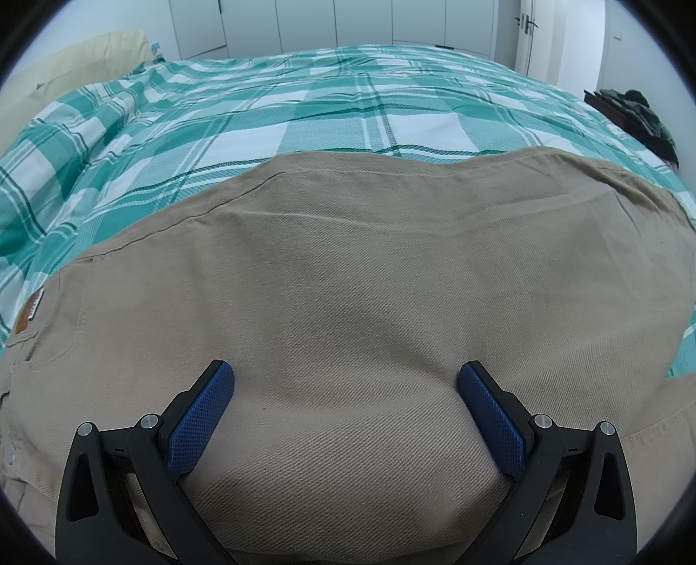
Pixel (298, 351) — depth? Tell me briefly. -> Somewhere near 0.104 meters.
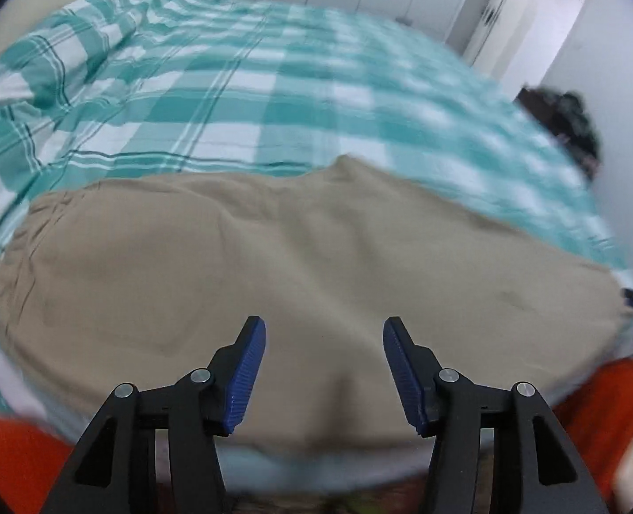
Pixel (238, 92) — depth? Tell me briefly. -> Somewhere near 0.363 meters.
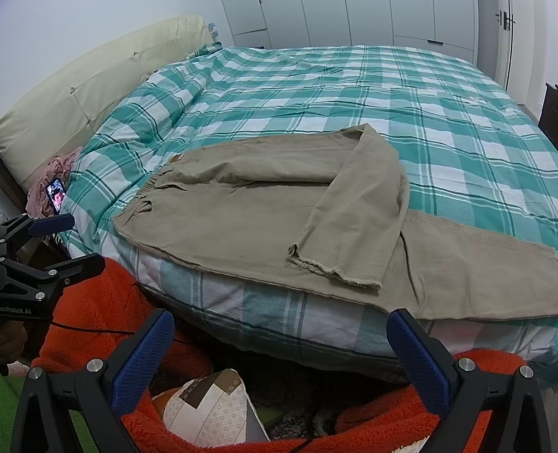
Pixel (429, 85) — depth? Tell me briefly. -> Somewhere near 0.744 meters.
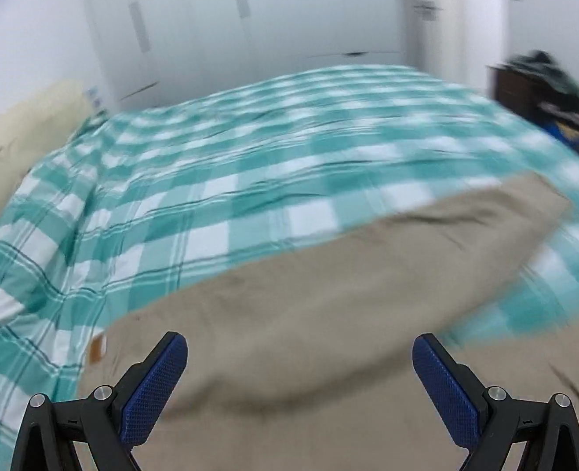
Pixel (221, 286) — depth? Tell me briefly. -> Somewhere near 0.362 meters.
